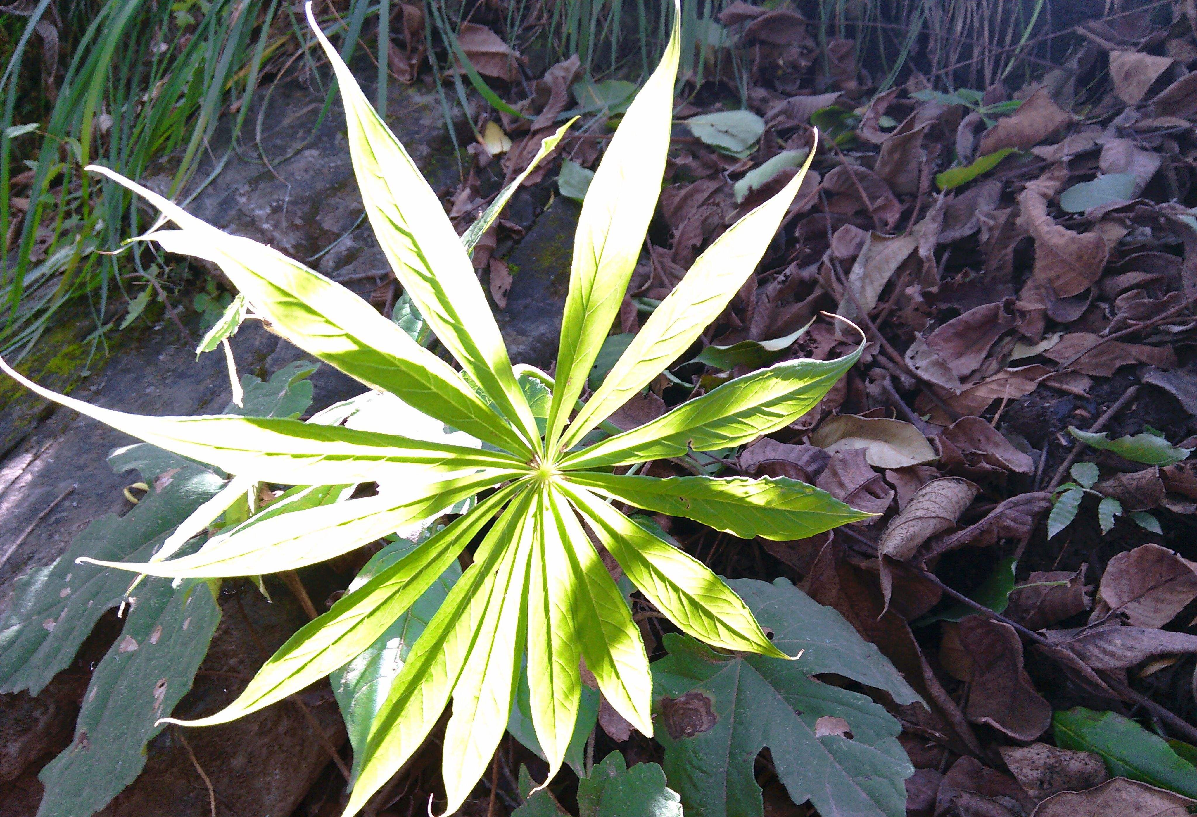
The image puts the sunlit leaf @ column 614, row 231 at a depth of 9in.
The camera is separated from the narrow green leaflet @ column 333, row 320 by 9in.
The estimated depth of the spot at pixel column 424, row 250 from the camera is 9in.
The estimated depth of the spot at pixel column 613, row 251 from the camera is 9in.
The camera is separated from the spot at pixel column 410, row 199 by 9in.
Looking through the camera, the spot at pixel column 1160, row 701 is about 13in away.
